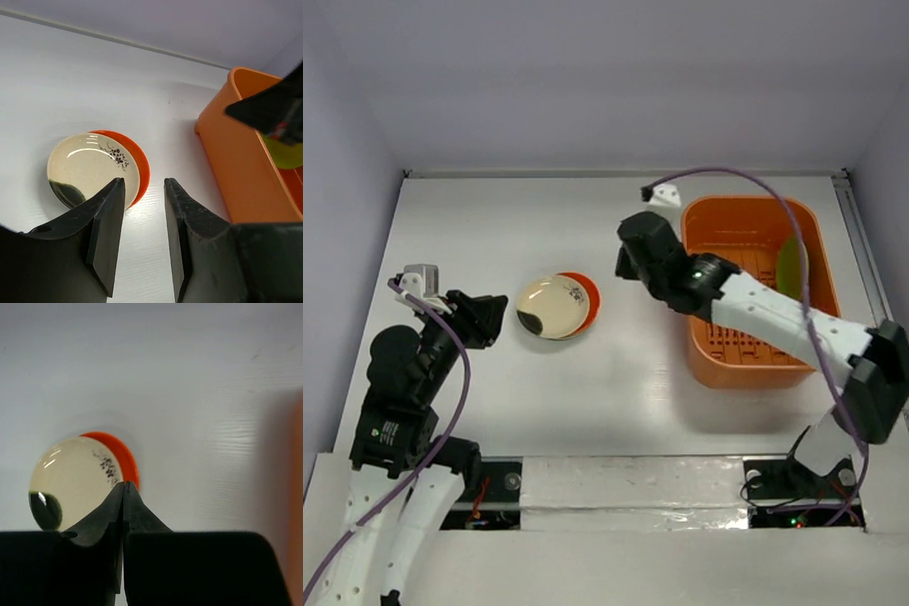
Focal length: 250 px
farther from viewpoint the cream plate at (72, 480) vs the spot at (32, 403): spot at (32, 403)
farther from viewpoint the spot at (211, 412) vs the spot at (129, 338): spot at (129, 338)
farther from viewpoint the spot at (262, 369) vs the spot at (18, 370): spot at (18, 370)
